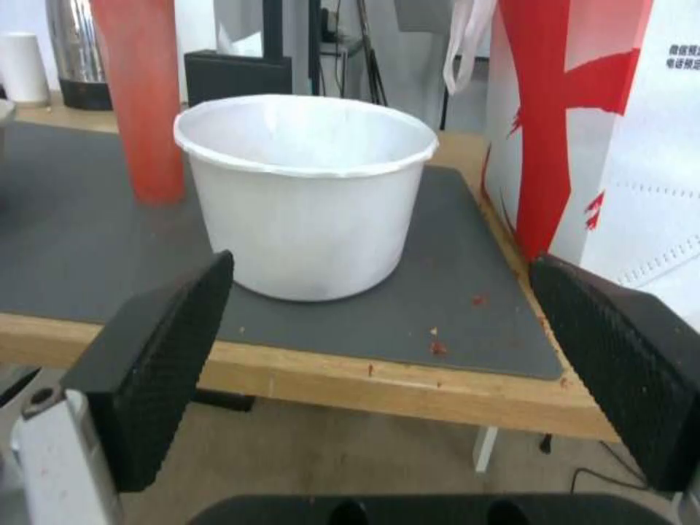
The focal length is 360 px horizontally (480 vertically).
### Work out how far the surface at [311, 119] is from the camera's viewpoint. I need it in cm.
approx. 41.4cm

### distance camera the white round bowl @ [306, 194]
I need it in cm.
approx. 23.7cm

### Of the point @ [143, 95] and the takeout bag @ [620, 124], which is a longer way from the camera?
the point @ [143, 95]

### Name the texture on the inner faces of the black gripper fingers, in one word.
ridged

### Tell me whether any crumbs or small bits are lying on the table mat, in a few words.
Yes, a few reddish bits.

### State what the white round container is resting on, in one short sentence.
The white container is on a dark grey mat.

